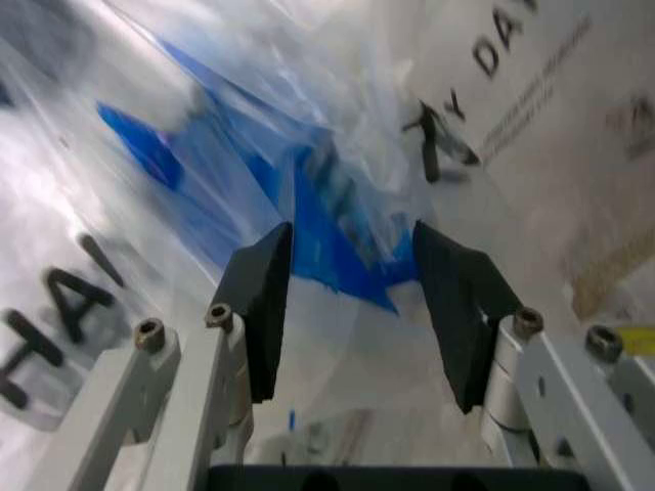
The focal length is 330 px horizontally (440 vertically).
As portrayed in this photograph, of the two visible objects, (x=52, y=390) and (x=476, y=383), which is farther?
(x=52, y=390)

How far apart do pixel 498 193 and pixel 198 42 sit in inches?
8.22

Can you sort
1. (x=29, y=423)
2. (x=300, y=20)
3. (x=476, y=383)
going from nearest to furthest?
(x=476, y=383) → (x=29, y=423) → (x=300, y=20)

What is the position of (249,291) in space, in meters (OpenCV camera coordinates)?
(-0.024, 0.010, 0.101)

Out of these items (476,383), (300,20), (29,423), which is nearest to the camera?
(476,383)

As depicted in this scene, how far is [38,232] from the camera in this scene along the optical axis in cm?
15.9

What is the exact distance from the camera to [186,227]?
0.185m

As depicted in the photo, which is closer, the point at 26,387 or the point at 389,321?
the point at 26,387

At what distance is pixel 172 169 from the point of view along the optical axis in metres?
0.183

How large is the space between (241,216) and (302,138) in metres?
0.050

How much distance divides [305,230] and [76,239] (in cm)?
11.8

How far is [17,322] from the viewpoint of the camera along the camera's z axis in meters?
0.151

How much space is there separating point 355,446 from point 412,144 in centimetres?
14.8

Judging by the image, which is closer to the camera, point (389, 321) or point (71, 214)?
point (71, 214)

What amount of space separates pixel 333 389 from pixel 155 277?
11.5 centimetres

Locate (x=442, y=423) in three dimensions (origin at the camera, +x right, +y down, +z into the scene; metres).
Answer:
(0.080, 0.091, 0.231)

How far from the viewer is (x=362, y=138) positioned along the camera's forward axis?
0.206 meters

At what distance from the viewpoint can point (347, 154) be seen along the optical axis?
20.4 cm

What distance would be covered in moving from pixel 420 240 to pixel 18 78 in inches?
7.78

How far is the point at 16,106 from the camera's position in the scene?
159mm

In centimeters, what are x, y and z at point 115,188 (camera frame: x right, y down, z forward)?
(-11.1, -2.3, 17.3)

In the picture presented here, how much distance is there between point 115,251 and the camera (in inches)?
6.73

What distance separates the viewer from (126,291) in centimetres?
17.1
